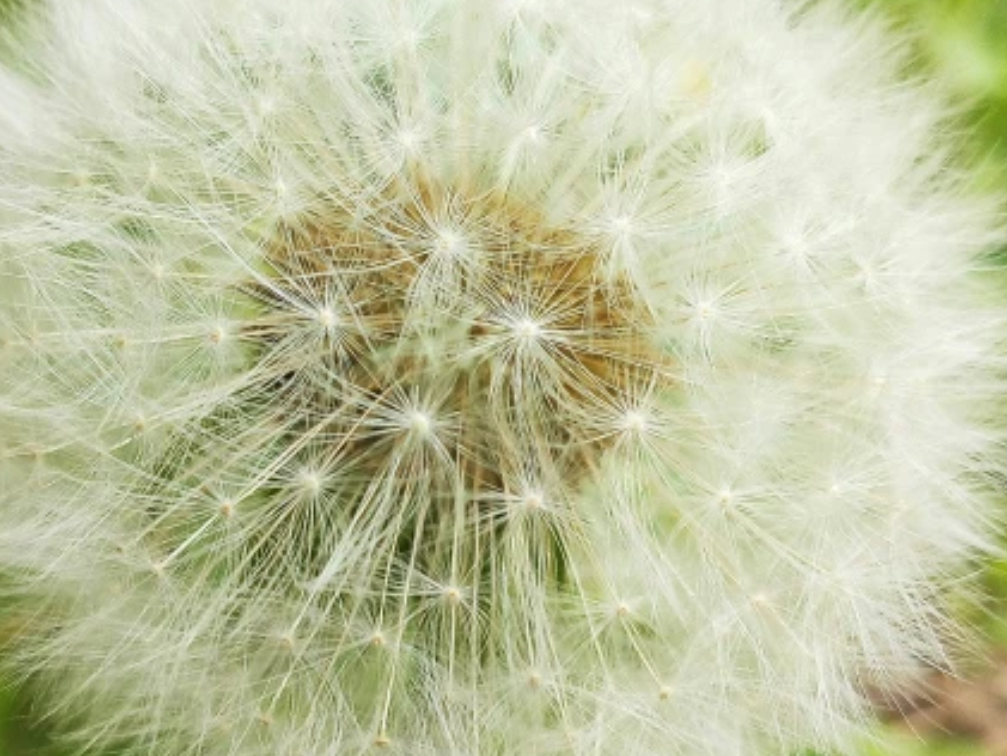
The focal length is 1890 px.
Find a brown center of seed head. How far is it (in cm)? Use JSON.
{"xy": [453, 336], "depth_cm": 7.2}
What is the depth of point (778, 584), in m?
0.07
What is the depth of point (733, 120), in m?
0.08
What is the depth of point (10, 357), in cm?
7.8
